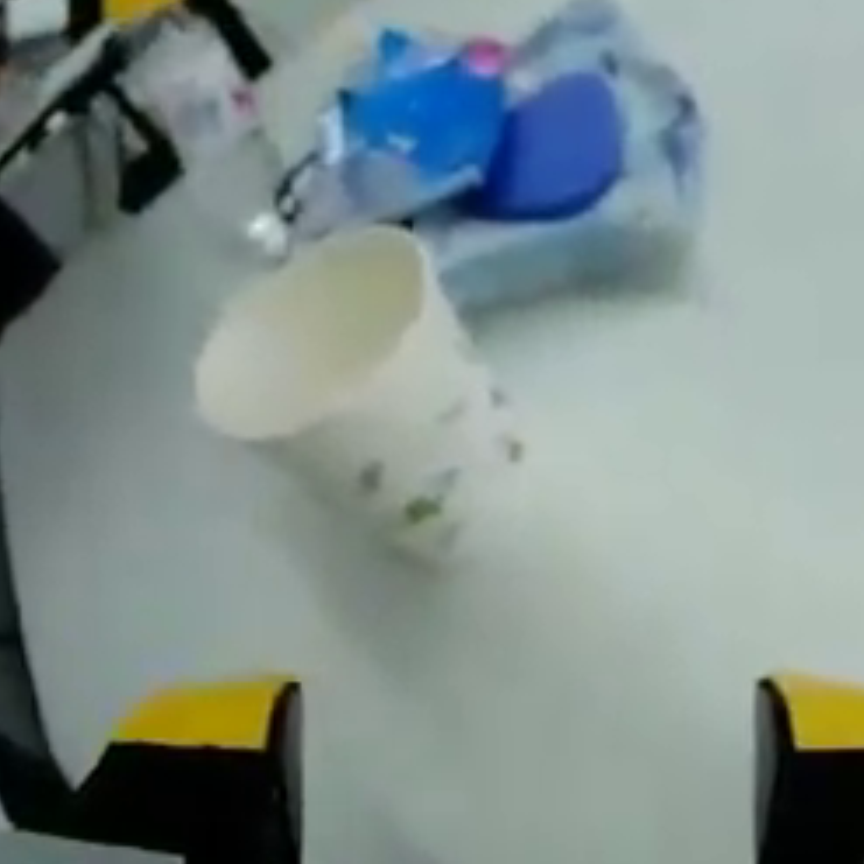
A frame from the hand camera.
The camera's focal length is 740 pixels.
Quick check: width of the paper cup near (x=316, y=323), in cm? Reply in plain English.
=> From the image, the width of the paper cup near (x=316, y=323) is estimated at 5.5 cm.
How long would the paper cup near (x=316, y=323) be if I held it up to a ruler, in cm? Reply in plain English.
=> Taking its longest dimension, the paper cup near (x=316, y=323) measures about 9.0 cm.
